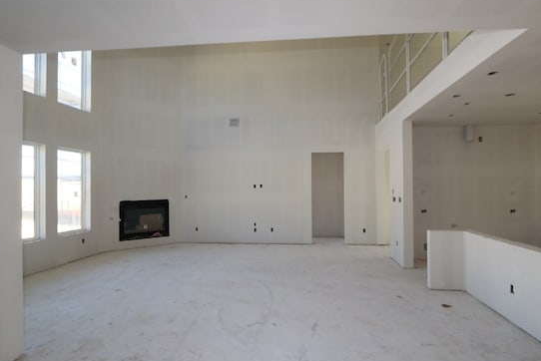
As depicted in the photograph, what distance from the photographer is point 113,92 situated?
7551 mm

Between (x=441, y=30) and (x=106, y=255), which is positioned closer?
(x=441, y=30)

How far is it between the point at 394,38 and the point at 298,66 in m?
2.63

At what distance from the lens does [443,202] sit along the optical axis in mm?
6315

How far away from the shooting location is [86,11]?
2.15m

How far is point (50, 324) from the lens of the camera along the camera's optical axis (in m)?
3.52

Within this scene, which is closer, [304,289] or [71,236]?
[304,289]

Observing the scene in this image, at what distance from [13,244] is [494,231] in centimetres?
770

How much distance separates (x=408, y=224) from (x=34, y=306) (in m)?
5.78

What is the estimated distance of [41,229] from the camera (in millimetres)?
5840

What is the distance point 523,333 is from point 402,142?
3.42 meters

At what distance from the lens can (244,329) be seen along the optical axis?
10.7 ft

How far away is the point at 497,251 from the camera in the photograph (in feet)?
11.5

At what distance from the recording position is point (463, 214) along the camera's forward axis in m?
6.22

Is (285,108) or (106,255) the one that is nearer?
(106,255)

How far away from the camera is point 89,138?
696 cm

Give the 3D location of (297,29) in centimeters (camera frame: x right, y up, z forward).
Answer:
(22, 118, 236)

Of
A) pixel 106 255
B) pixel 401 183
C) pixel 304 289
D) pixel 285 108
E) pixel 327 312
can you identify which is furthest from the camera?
pixel 285 108

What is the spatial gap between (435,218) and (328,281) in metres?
3.12

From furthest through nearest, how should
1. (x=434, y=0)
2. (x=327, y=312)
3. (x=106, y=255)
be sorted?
(x=106, y=255), (x=327, y=312), (x=434, y=0)

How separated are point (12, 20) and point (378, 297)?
4690 mm

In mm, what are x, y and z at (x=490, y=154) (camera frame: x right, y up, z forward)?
(4599, 552, 6081)

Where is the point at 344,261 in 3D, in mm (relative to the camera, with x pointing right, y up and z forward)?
(1535, -1666, 6131)
